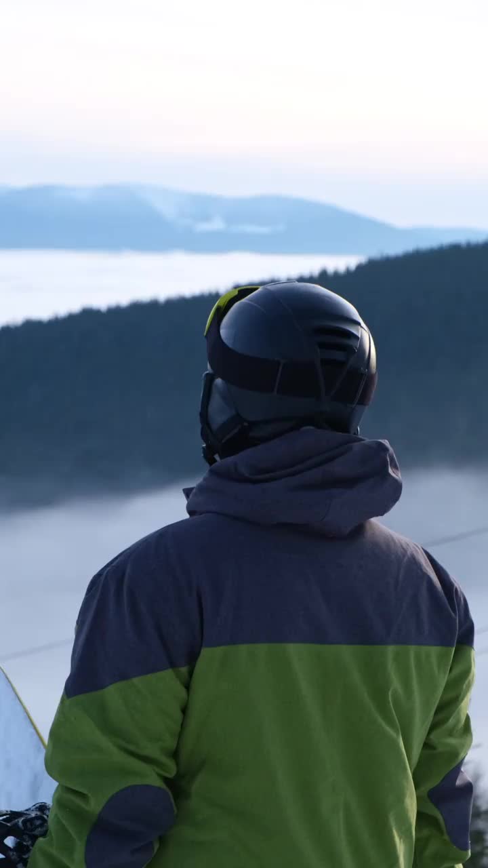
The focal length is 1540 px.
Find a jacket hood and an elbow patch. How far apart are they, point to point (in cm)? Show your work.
Jacket hood: at (304, 482), depth ≈ 205.3 cm
Elbow patch: at (455, 805), depth ≈ 229.4 cm
Offset in the image plane ≈ 54.4 cm
Depth offset = 229.4 - 205.3 = 24.1 cm
Distance = √(offset in the image plane² + depth offset²) = √(54.4² + 24.1²) = 59.5 cm
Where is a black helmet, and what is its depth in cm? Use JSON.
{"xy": [283, 365], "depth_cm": 215.2}
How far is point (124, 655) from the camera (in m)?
1.993
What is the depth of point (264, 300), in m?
2.196
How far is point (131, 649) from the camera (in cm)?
199.1
